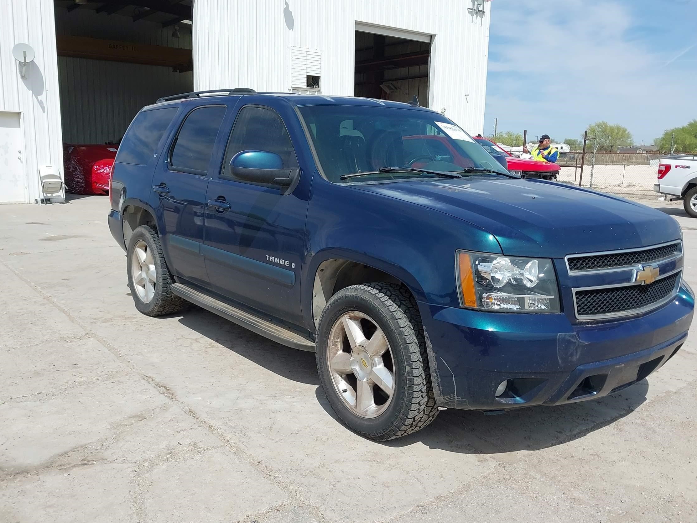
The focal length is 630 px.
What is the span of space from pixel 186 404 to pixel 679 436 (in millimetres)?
2848

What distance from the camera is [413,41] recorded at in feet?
91.9

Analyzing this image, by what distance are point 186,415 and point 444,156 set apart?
2356 mm

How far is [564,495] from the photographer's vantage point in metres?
2.90

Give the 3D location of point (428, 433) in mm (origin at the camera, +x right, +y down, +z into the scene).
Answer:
(446, 958, 3511)

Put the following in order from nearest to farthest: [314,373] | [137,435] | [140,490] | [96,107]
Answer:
[140,490] → [137,435] → [314,373] → [96,107]

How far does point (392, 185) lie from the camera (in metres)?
3.59

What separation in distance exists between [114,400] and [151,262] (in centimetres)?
180

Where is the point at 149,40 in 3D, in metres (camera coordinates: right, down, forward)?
(-8.96, -9.95, 28.58)

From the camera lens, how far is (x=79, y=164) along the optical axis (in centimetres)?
1854

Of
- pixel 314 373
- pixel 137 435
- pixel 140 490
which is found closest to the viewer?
pixel 140 490

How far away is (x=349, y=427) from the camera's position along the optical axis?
3448mm

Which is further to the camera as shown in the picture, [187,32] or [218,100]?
[187,32]

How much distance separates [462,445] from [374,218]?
131 centimetres

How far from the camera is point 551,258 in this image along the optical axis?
289 centimetres

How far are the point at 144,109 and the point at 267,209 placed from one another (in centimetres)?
274

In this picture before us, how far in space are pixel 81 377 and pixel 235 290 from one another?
116 centimetres

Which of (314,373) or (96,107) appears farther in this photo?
(96,107)

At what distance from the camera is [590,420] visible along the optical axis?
12.2 feet

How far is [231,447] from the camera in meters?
3.25

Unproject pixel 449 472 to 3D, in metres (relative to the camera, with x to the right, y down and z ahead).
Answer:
(0.50, 1.04, 3.09)

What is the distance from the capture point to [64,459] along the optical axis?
311 centimetres

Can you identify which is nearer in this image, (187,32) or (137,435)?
(137,435)
